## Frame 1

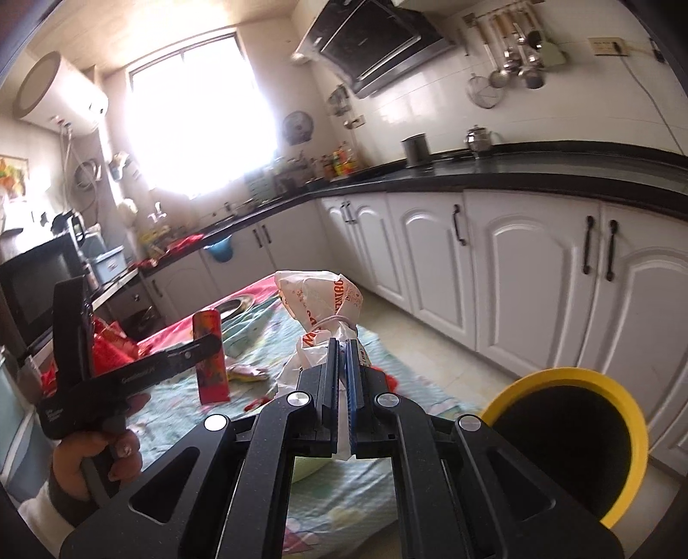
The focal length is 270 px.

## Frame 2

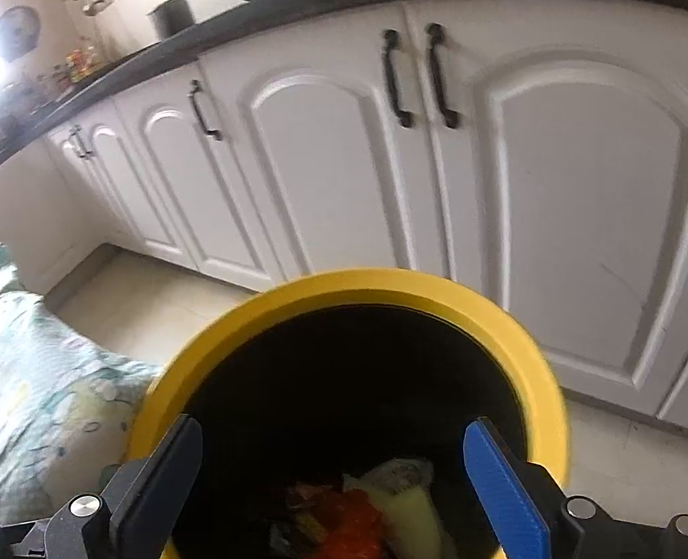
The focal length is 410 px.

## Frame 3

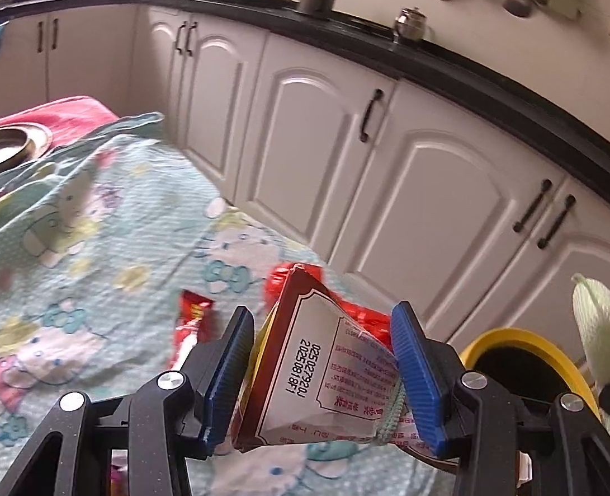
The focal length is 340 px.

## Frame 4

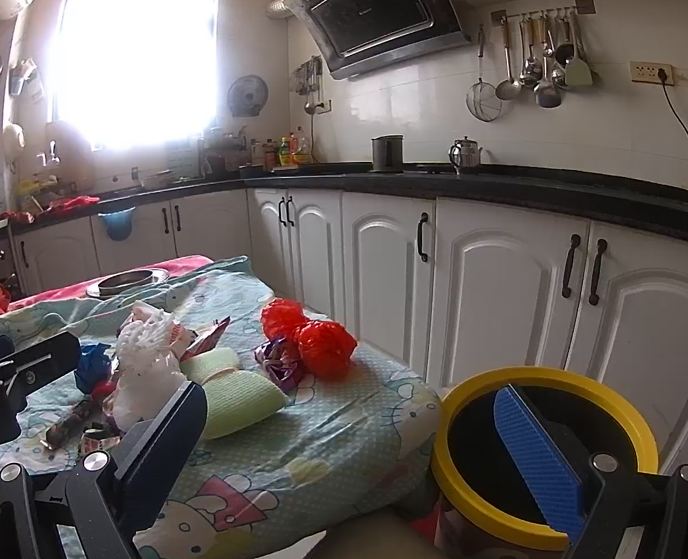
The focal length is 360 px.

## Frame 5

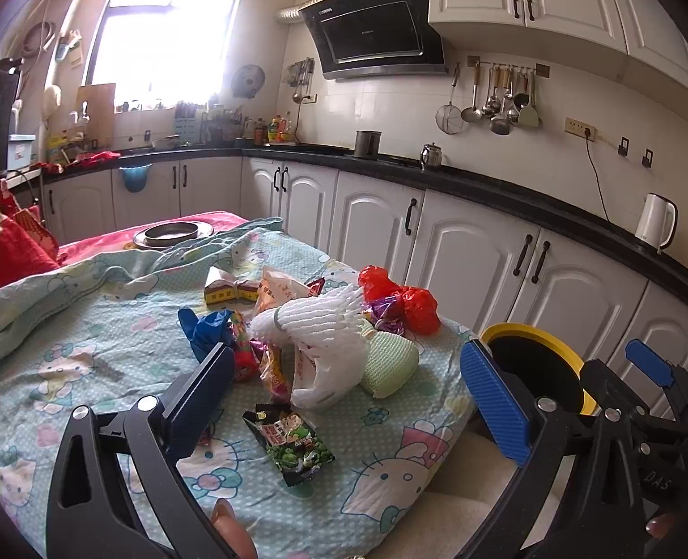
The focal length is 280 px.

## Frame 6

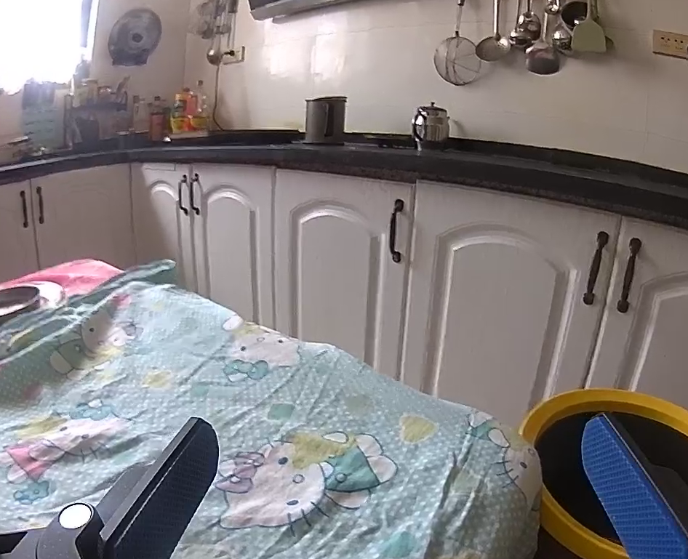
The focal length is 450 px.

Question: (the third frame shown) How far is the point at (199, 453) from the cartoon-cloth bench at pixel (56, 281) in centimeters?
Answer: Approx. 26.0 cm.

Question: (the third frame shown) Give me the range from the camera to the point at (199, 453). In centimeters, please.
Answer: Approx. 6.6 cm.

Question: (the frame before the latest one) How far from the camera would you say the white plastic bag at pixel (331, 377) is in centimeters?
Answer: Approx. 20.4 cm.

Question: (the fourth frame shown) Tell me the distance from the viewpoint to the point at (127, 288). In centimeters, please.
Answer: Approx. 60.5 cm.

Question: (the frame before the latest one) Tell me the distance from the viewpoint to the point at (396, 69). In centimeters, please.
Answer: Approx. 120.2 cm.

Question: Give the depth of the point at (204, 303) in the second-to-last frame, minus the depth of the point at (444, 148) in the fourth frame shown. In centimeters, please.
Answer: -106.7 cm.

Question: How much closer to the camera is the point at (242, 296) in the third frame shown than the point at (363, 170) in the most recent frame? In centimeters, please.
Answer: 62.1 cm.

